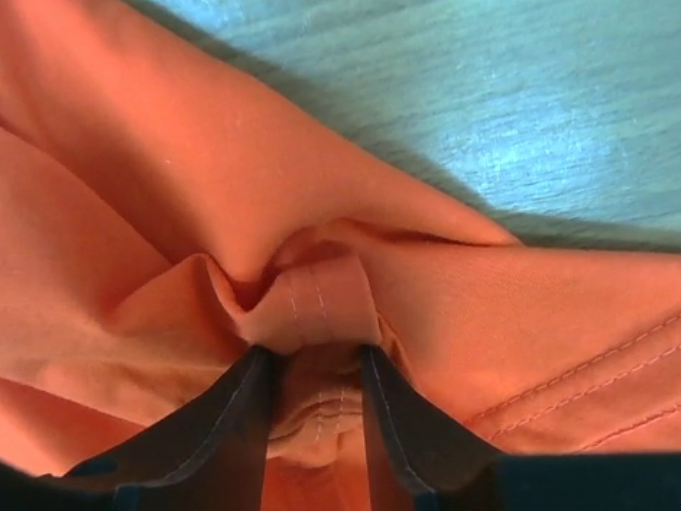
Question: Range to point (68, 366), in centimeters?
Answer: 13.7 centimeters

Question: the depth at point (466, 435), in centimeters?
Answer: 8.7 centimeters

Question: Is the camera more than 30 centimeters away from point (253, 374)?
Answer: No

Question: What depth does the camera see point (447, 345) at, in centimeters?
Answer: 14.1 centimeters

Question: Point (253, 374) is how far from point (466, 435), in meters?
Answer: 0.050 meters

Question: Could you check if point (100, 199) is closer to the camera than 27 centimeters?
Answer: Yes

